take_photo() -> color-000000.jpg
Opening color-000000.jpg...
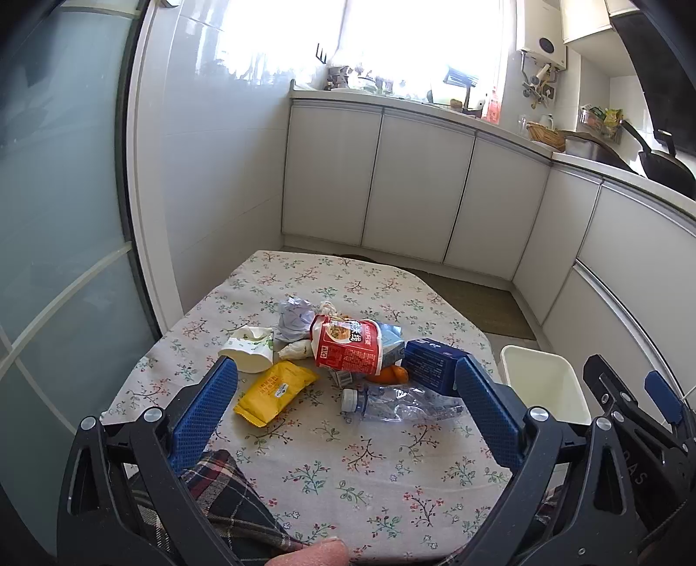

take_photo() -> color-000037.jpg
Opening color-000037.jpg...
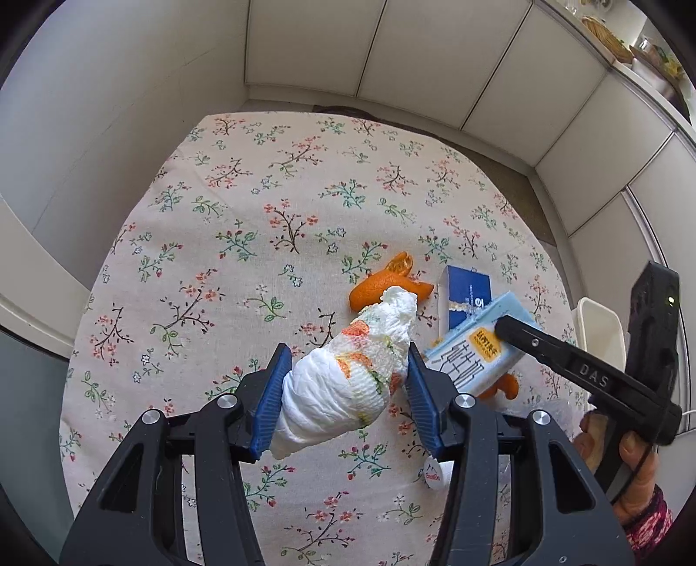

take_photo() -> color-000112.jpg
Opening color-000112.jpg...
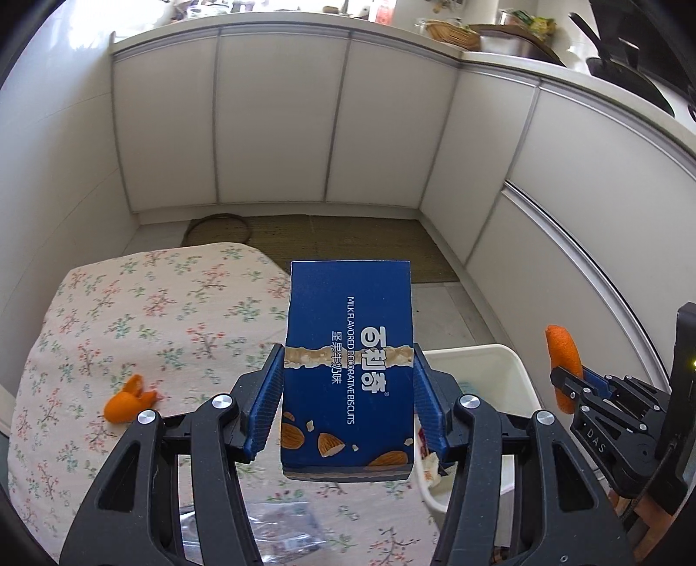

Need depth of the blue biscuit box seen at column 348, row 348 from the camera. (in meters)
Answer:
0.107 m.
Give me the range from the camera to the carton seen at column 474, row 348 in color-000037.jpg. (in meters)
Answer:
0.190 m.
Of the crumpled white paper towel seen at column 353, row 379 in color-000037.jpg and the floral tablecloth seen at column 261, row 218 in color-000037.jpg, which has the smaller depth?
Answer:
The crumpled white paper towel.
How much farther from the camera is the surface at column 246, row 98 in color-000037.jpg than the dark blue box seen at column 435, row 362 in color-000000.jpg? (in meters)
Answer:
0.412 m.
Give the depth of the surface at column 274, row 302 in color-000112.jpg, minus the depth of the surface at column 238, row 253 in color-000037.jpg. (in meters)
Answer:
0.151 m.
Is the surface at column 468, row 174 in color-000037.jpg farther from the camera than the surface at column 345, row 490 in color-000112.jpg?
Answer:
Yes.
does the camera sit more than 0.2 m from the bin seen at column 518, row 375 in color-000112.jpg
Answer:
Yes.
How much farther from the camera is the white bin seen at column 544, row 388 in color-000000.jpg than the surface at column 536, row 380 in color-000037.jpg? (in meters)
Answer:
0.257 m.
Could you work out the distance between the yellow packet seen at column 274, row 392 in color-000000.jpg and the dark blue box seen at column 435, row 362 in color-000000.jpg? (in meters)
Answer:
0.230 m.
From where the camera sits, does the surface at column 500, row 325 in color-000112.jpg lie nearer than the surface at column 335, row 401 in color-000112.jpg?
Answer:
No.
